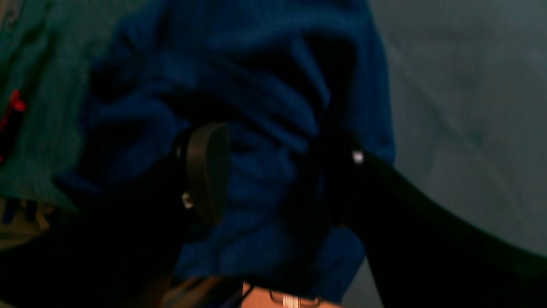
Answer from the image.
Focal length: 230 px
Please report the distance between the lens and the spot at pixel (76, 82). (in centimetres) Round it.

27 centimetres.

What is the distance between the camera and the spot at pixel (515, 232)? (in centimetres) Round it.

It's 13 centimetres away.

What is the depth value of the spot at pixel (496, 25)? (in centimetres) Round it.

Roughly 13 centimetres from the viewpoint.

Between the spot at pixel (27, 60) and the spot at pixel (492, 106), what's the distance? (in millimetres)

509 millimetres or so.

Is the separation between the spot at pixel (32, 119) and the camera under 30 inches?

Yep.

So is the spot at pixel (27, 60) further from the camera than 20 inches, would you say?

Nope.

